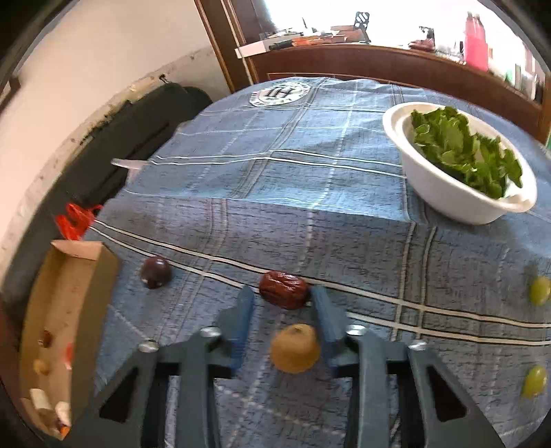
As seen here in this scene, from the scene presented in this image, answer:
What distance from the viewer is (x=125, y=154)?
764 millimetres

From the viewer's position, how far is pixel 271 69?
2.339ft

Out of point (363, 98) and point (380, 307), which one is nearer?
point (380, 307)

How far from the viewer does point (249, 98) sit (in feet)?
1.198

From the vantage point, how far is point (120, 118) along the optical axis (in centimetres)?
70.7

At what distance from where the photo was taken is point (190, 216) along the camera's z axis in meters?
0.184

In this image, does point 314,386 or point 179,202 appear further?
point 179,202

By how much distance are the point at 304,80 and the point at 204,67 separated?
3.648ft

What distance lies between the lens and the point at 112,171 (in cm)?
74.2

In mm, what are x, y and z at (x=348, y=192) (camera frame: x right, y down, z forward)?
(57, -38, 171)

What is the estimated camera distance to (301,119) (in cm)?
26.7

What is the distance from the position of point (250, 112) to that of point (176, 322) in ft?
1.116

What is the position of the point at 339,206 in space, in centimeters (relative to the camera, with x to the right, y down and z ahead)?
(4.5, -2.4, 16.0)

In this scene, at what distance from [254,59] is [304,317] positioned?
1.062m

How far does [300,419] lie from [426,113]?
24.9 centimetres

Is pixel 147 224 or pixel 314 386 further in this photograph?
pixel 147 224

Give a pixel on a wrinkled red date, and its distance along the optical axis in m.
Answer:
[282, 289], 0.119 m

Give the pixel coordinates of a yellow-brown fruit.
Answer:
(294,348)

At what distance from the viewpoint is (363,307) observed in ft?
0.370
